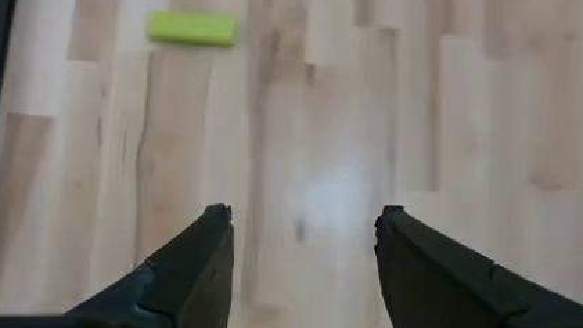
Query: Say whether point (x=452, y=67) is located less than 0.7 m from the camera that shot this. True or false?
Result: True.
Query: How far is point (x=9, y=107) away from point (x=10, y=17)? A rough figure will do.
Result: 0.08 m.
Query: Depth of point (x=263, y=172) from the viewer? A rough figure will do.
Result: 0.41 m.
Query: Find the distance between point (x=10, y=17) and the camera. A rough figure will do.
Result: 0.39 m.
